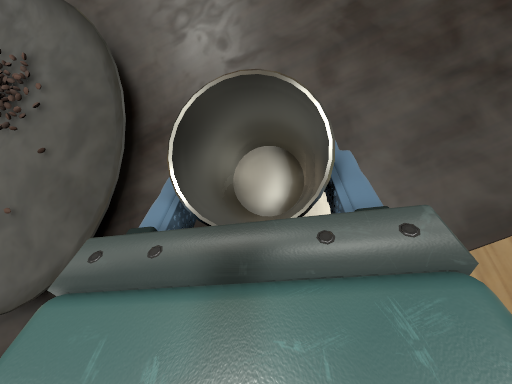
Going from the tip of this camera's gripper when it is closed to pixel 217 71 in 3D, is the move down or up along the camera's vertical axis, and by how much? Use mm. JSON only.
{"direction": "up", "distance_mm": 105}

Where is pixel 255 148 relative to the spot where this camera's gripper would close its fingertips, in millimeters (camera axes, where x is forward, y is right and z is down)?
(47, -3, -12)

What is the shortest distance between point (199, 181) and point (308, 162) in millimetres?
75

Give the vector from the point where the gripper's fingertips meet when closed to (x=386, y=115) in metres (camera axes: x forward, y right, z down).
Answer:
(0.057, 0.121, -0.045)

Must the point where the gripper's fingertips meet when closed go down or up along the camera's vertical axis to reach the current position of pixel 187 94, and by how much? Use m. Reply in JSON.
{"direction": "up", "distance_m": 0.081}

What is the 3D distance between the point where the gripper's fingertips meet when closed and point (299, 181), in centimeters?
5.5

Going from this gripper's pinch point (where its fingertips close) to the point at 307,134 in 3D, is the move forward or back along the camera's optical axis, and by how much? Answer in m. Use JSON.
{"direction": "back", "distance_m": 0.023}

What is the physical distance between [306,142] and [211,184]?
67 mm

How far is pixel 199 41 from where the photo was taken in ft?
0.81

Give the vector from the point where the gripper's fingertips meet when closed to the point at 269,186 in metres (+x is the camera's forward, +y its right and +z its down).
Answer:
(0.042, 0.010, 0.022)

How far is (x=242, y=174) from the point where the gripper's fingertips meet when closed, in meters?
0.05

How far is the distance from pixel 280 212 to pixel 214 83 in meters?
0.12

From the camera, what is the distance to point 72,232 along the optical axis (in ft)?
0.80

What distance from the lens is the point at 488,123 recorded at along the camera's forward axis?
0.632ft

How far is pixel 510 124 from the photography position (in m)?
0.19

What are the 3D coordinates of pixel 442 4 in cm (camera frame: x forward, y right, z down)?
(20.8, 17.7, -17.8)

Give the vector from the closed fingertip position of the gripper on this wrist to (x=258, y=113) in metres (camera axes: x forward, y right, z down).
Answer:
(-0.014, -0.001, -0.022)

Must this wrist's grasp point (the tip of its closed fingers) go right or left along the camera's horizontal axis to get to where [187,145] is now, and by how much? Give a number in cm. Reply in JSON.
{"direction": "left", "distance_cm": 3.8}

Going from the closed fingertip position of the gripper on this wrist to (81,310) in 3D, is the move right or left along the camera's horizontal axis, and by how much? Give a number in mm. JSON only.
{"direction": "left", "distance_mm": 46}

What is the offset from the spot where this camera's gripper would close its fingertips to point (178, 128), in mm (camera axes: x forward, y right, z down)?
(-46, -39, -4)
